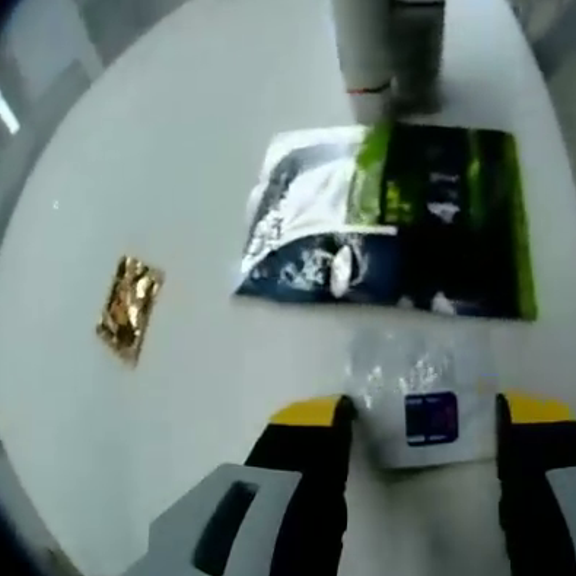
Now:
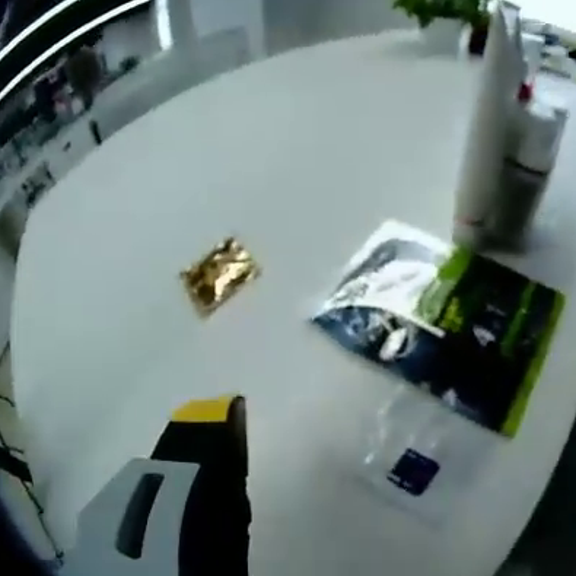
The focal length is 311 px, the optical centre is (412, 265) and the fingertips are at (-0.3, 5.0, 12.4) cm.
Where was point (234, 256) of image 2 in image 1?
[132, 273]
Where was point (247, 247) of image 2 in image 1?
[141, 258]
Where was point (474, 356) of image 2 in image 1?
[445, 239]
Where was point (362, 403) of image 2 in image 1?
[339, 358]
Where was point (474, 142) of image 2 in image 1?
[347, 0]
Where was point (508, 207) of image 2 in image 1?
[409, 63]
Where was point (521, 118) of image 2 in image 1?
out of view
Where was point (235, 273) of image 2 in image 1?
[142, 293]
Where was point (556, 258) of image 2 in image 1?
[484, 97]
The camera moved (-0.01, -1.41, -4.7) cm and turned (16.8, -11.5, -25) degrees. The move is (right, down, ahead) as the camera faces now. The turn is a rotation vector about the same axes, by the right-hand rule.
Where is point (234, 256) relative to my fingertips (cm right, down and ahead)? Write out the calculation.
Same point in image 1: (132, 273)
Lens distortion: too large to triangulate
Depth by eye ≈ 23.6 cm
Right of the camera ≈ -15.4 cm
Down from the camera ≈ -0.8 cm
From the fingertips = (right, down, depth) - fingertips = (-15.4, -0.8, 23.6) - (-0.3, 5.0, 12.4) = (-15.1, -5.8, 11.2) cm
Would the fingertips close on that exact spot? no
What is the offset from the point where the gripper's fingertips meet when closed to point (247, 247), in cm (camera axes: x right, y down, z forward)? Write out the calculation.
Same point in image 1: (141, 258)
Lens distortion: too large to triangulate
Depth by eye ≈ 24.3 cm
Right of the camera ≈ -14.5 cm
Down from the camera ≈ -1.6 cm
From the fingertips = (right, down, depth) - fingertips = (-14.5, -1.6, 24.3) - (-0.3, 5.0, 12.4) = (-14.2, -6.6, 11.9) cm
Would the fingertips close on that exact spot? no
